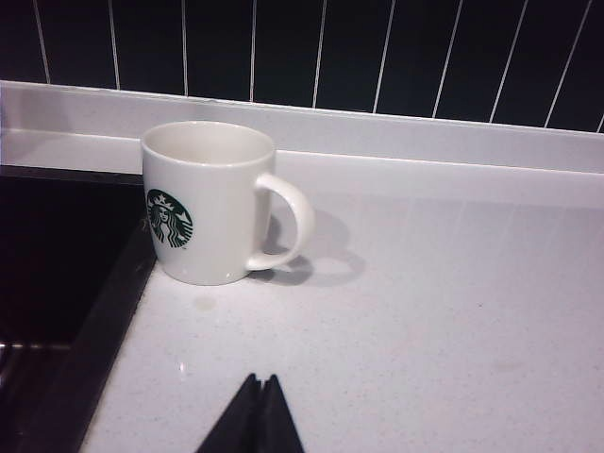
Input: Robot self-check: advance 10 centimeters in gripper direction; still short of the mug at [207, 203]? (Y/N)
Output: Y.
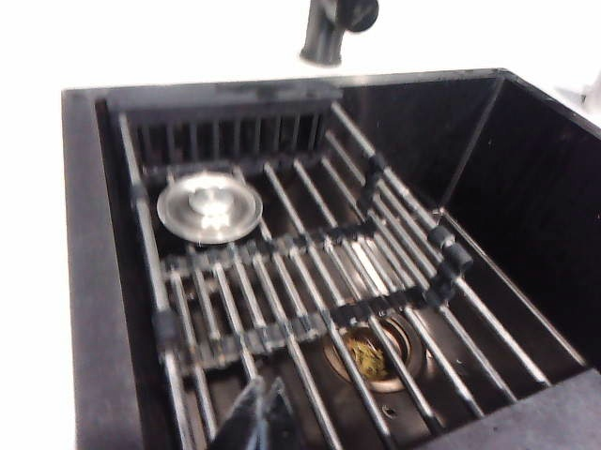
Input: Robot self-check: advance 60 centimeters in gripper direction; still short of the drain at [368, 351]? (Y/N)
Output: N.
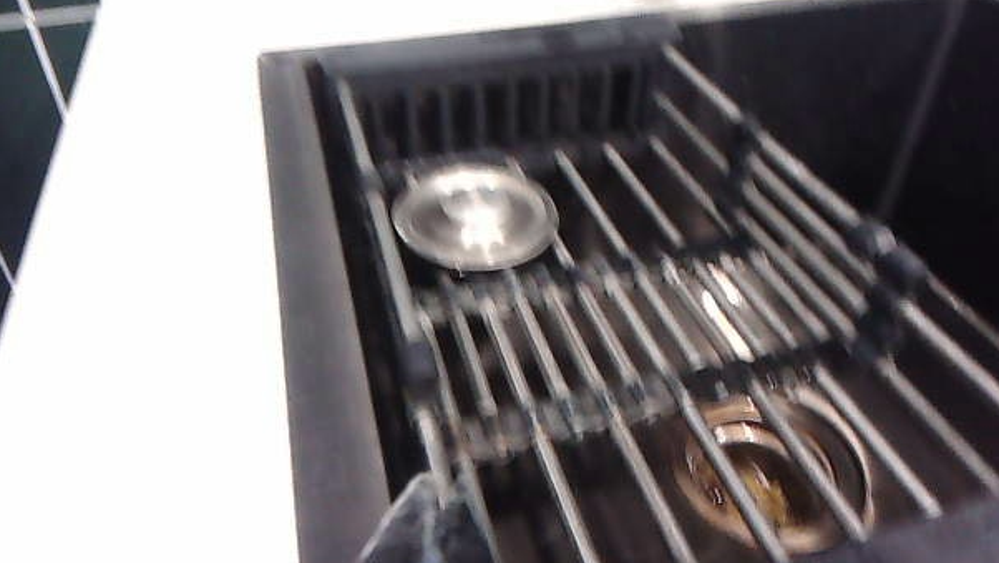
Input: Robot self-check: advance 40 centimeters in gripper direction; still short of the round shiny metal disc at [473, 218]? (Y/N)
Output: N.
